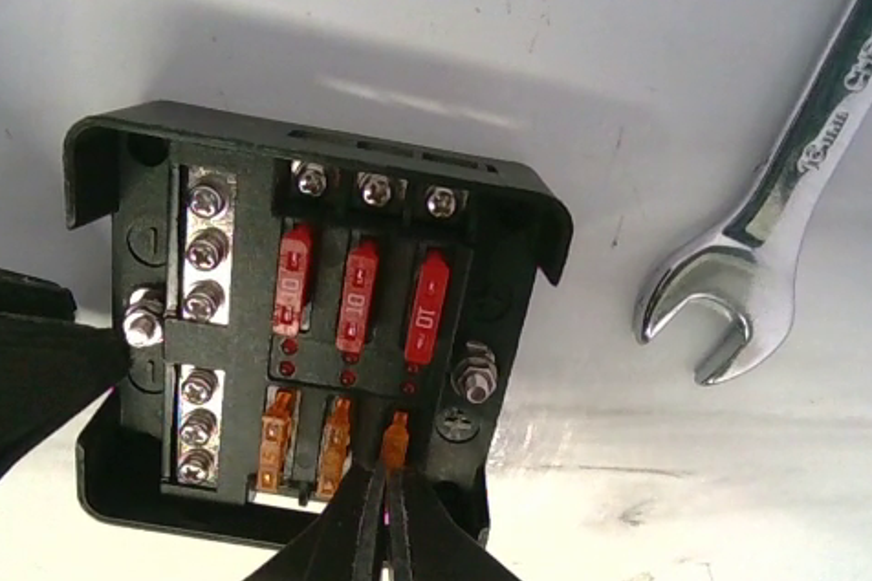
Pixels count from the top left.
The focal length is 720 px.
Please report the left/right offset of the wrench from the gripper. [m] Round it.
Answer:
Right 0.08 meters.
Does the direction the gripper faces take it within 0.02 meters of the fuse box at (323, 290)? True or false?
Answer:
False.
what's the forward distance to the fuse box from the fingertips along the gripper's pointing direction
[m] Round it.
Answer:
0.02 meters.
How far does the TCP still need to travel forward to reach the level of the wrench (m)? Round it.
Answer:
0.04 meters.
